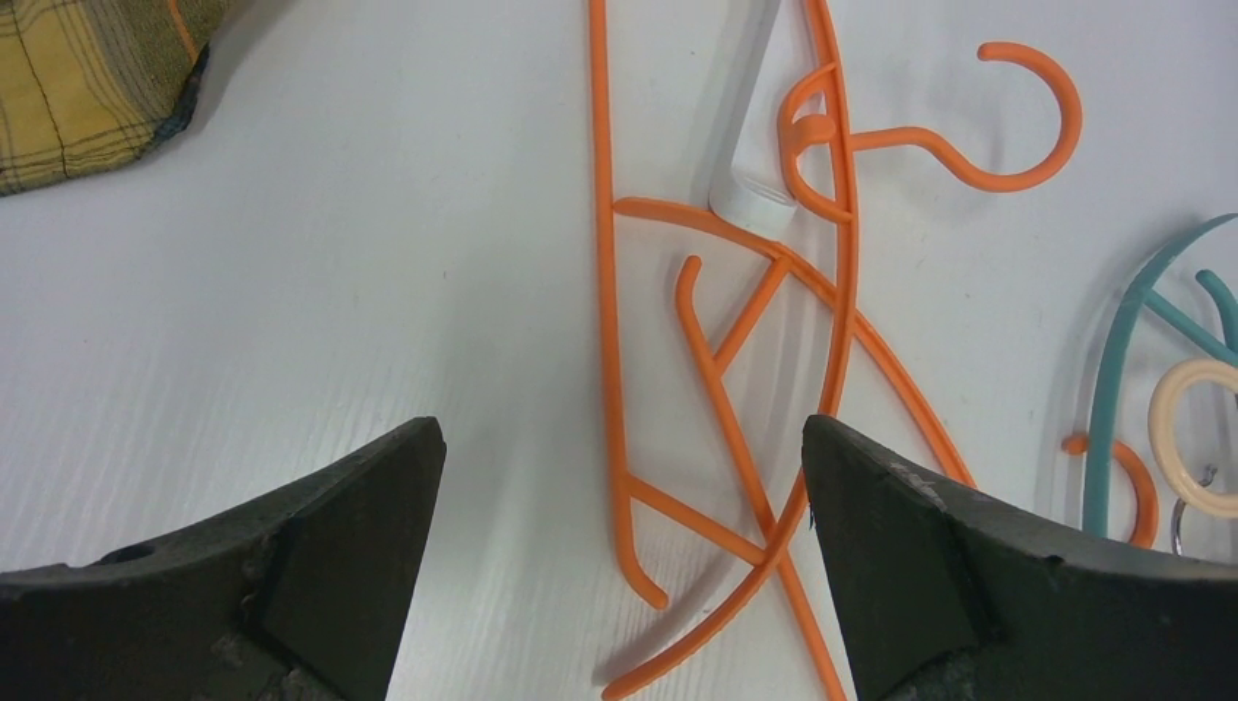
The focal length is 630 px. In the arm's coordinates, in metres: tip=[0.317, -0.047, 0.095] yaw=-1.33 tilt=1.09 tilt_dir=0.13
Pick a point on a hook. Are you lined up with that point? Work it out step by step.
Hook: pixel (1008, 51)
Spot straight below the gripper: (575, 448)
Error right in the image ≈ 0.163 m
Error up in the image ≈ 0.153 m
Image right, in the arm's axes = (cos(yaw), sin(yaw)) = (cos(-1.33), sin(-1.33)) = (0.238, -0.971)
Image up, in the arm's axes = (-sin(yaw), cos(yaw)) = (0.971, 0.238)
Move = error right × image right + error up × image up = 0.163 × (0.238, -0.971) + 0.153 × (0.971, 0.238) = (0.187, -0.122) m
New position = tip + move = (0.317, -0.047) + (0.187, -0.122) = (0.504, -0.169) m
Distance to move = √(0.187² + (-0.122)²) = 0.223 m
Lined up (within 0.02 m)? 0.223 ≥ 0.02, so no
